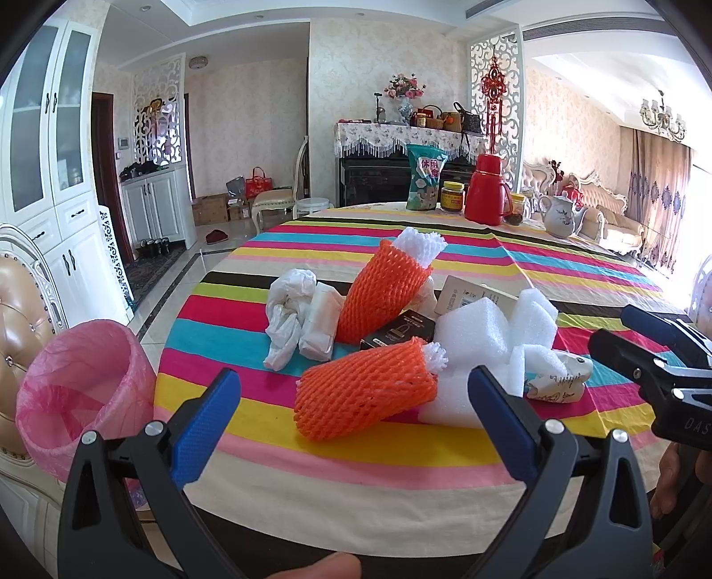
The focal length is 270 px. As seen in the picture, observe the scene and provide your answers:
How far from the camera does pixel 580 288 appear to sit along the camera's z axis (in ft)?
1.500

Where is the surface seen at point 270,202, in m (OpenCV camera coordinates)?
(-0.895, -0.954, 2.702)

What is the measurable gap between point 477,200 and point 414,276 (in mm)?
672

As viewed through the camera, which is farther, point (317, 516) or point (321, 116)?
point (321, 116)

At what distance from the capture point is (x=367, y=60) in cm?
205.9

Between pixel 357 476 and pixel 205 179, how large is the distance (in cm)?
446.8

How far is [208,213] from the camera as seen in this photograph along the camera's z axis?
3479 mm

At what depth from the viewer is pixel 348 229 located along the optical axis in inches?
28.13

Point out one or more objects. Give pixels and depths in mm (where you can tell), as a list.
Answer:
- snack bag (425,178): 850 mm
- white teapot (563,218): 722 mm
- black box (398,332): 286 mm
- striped table (512,263): 533 mm
- red thermos (487,189): 767 mm
- pink-lined bin (85,388)

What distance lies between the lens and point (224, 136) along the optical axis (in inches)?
128.08

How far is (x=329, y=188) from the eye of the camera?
269.8 centimetres

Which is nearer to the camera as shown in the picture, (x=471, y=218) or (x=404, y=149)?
(x=471, y=218)

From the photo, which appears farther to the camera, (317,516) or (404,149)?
(404,149)

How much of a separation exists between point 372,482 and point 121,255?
3.591 meters

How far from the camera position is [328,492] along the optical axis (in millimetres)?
169

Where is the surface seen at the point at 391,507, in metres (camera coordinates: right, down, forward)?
(0.027, 0.161, 0.158)

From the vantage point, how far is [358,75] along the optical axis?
213.4cm

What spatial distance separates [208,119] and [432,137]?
3.234 meters
